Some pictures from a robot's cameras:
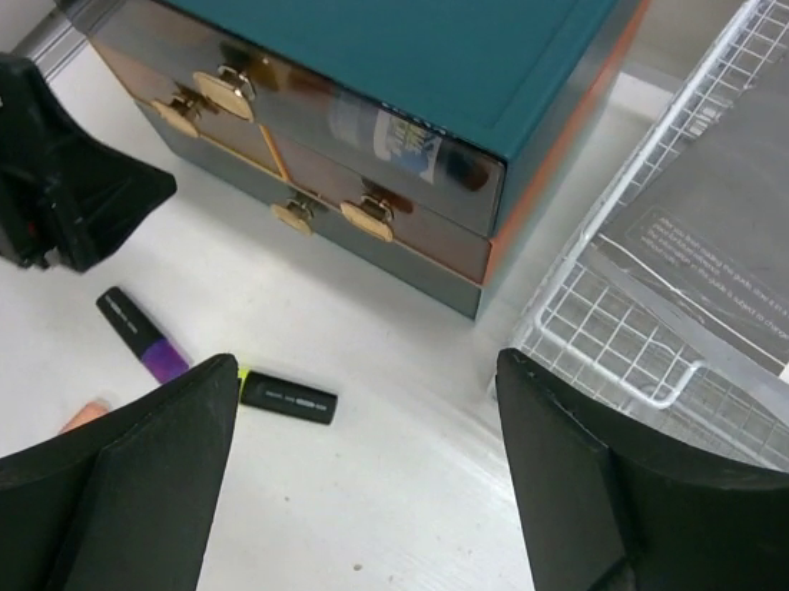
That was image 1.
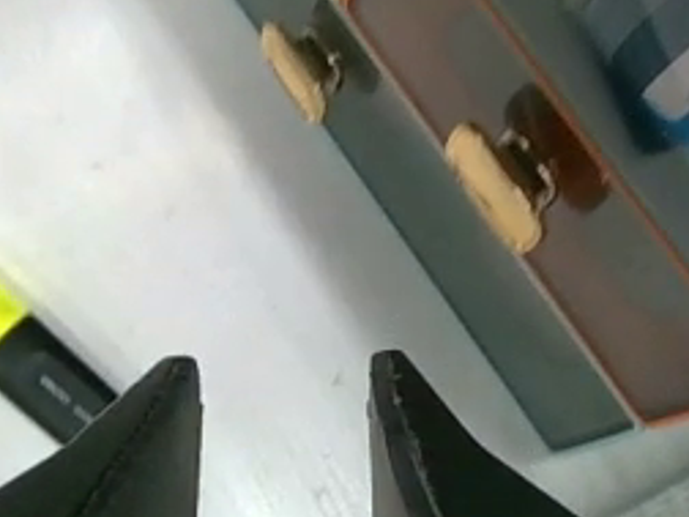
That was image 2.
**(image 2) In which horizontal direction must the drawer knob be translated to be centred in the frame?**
left

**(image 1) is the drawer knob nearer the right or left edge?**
left

